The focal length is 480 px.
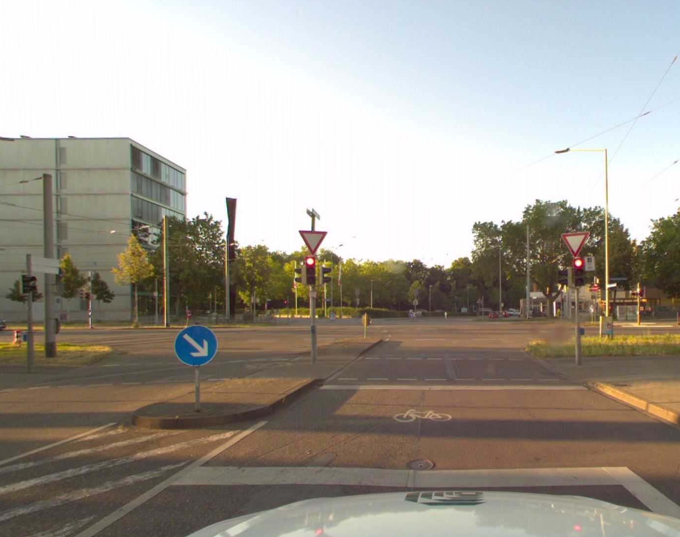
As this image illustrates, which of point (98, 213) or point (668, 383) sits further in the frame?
point (98, 213)

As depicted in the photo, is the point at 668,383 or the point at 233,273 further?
the point at 233,273

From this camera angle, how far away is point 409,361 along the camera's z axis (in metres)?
14.9

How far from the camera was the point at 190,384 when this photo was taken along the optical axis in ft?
37.9

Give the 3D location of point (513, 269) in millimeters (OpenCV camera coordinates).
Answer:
(27109, -15, 70593)

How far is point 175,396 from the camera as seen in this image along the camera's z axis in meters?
9.67

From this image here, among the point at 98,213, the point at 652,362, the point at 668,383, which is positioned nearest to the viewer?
the point at 668,383

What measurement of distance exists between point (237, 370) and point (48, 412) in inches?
206

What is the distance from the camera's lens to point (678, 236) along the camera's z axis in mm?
56453

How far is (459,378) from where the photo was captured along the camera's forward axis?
10.9 metres

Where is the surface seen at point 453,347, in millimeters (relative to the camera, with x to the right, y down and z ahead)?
(4808, 3262, 19240)

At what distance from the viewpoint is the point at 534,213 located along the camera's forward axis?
59.9 metres

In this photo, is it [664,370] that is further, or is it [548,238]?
[548,238]

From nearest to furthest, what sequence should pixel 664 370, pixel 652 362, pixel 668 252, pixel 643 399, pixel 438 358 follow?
pixel 643 399 < pixel 664 370 < pixel 652 362 < pixel 438 358 < pixel 668 252

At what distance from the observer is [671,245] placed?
54121 mm

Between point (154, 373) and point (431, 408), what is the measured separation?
955 cm

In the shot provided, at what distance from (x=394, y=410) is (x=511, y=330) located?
25.4 m

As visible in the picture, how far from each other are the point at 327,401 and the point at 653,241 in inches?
2750

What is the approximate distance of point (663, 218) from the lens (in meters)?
65.2

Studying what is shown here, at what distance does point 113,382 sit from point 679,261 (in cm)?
6207

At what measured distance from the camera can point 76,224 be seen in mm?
78758

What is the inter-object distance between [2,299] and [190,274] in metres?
32.7

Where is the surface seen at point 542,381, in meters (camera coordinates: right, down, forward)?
(4.62, 2.52, 10.04)
